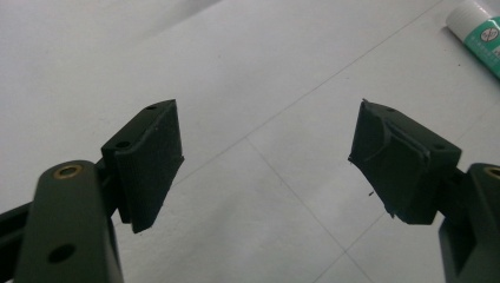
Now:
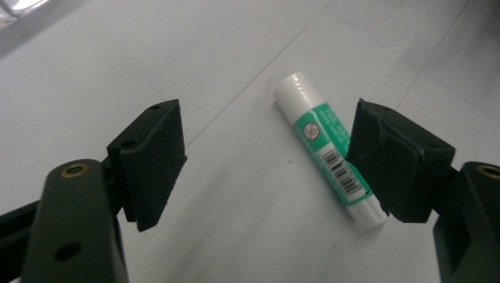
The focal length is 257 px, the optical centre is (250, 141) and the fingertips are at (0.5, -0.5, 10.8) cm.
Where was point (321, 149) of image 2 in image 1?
[498, 46]
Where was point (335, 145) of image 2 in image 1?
out of view
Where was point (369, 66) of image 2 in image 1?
out of view
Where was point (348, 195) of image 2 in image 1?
out of view
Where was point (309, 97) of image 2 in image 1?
[488, 11]
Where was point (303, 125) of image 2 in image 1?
[480, 32]
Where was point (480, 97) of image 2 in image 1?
out of view
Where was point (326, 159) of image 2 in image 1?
out of view
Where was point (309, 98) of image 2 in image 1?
[488, 12]
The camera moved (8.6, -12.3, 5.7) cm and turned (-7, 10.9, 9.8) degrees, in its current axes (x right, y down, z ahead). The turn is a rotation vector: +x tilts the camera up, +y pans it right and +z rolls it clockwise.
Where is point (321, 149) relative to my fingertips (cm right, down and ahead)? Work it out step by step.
In image 1: (498, 46)
Lens distortion: small
Without the rotation = (498, 46) rotated by (7, -10.9, -9.8) degrees = (409, -9)
Parallax in y = -9 - 149 = -158 px
Pixels from centre = -9 - 141 = -150 px
Depth = (focal length * move down - pixels from centre * move ahead) / parallax = (257 * (-12.3) - (-150) * 5.7) / (-158) = (-3161.1 - (-855)) / (-158) = -2306.1 / (-158) = 14.6 cm
Right of the camera = (x - centre x) * depth / focal length = (321 - 250) * 14.6 / 257 = 4.0 cm
Down from the camera = (y - centre y) * depth / focal length = (149 - 141) * 14.6 / 257 = 0.5 cm
Offset = (right, down, depth) - fingertips = (4.0, 0.5, 14.6) - (0.5, -0.5, 10.8) = (3.5, 1.0, 3.8) cm
Is that point where the fingertips would close? no
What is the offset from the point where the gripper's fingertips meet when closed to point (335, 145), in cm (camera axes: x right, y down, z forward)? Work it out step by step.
In image 1: out of view, so can't triangulate
Depth by eye ≈ 14.2 cm
Right of the camera = (x - centre x) * depth / focal length = (335 - 250) * 14.2 / 257 = 4.7 cm
Down from the camera = (y - centre y) * depth / focal length = (145 - 141) * 14.2 / 257 = 0.2 cm
Offset = (right, down, depth) - fingertips = (4.7, 0.2, 14.2) - (0.5, -0.5, 10.8) = (4.2, 0.7, 3.4) cm
Is that point where the fingertips would close? no
